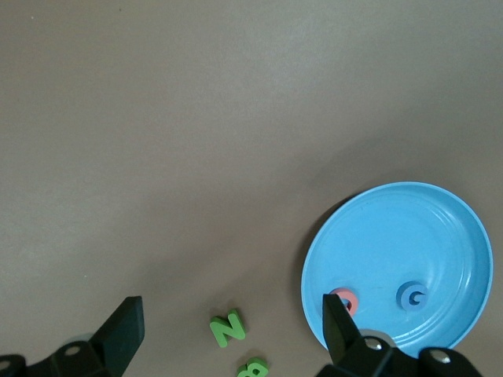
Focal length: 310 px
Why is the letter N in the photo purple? The letter N isn't purple; it's green.
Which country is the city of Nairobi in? Kenya
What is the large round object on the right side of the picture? A blue plate
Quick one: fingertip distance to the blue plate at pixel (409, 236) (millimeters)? 231 mm.
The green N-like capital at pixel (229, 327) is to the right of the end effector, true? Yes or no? No.
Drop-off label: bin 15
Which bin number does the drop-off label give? The drop-off label gives bin 15.
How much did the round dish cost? I can't tell what the dish cost from a photo.
